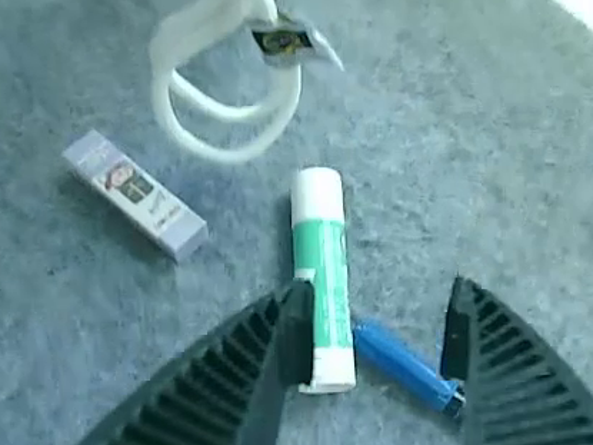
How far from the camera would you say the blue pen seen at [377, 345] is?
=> 22.4 cm
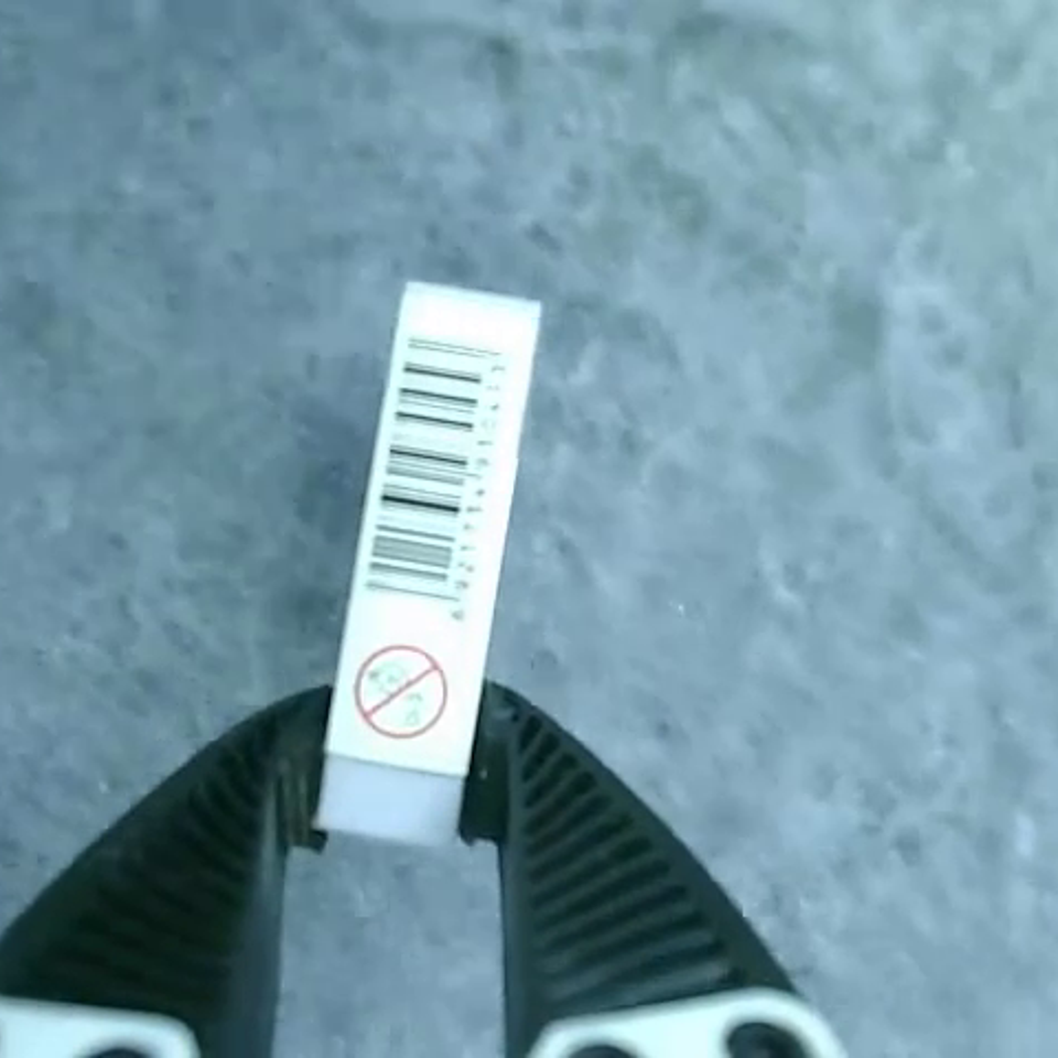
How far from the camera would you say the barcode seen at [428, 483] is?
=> 11.5 cm
